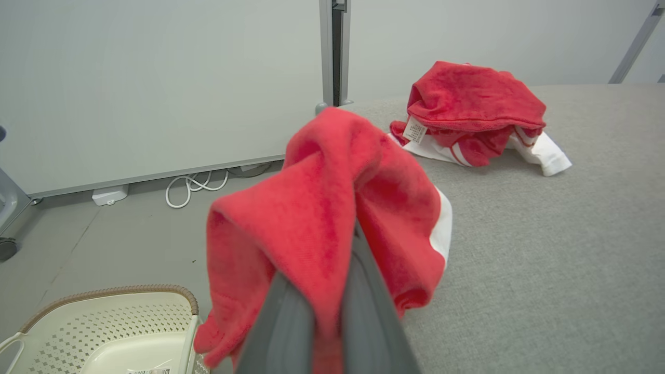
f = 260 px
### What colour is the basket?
Cream or off-white

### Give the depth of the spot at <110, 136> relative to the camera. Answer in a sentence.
The estimated depth of the spot at <110, 136> from the camera is 672 mm.

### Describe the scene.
A gripper holds up a red and white cloth item over a grey surface, with a pile of similar red and white fabric further back on the right. A cream plastic basket with holes sits at the lower left. Behind are white panels with metal posts, and a white cable and a small white box lie on the grey floor near them.

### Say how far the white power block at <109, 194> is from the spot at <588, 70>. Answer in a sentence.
In the real scene, the white power block at <109, 194> and the spot at <588, 70> are separated by 1691 mm, point to point.

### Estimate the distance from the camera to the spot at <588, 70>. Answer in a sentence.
In this image, the depth of the spot at <588, 70> is roughly 848 mm.

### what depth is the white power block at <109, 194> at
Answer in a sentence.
The scene depth at the white power block at <109, 194> is 787 mm.

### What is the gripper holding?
A piece of red fabric with some white on it is held in the gripper.

